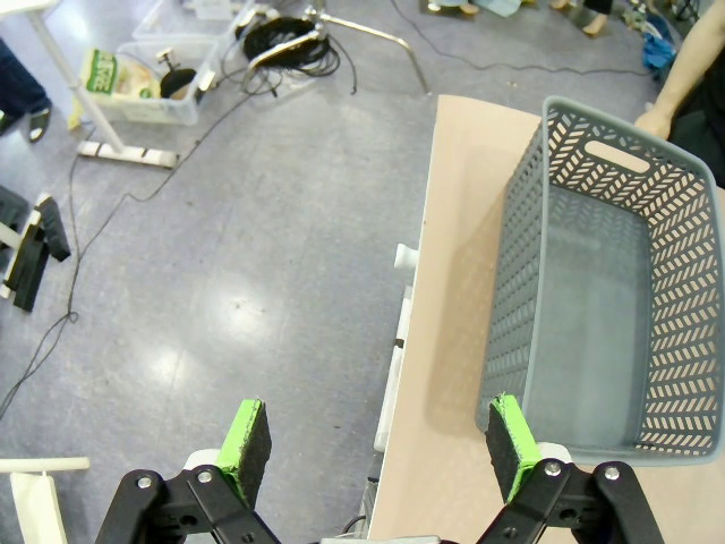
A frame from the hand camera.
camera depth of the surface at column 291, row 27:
1.57 m
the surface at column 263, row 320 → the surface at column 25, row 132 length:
1.62 m
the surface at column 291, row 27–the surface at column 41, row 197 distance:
1.31 m
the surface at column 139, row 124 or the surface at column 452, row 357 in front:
the surface at column 452, row 357
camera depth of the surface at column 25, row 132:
1.45 m
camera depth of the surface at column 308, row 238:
1.31 m
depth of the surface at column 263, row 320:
1.21 m
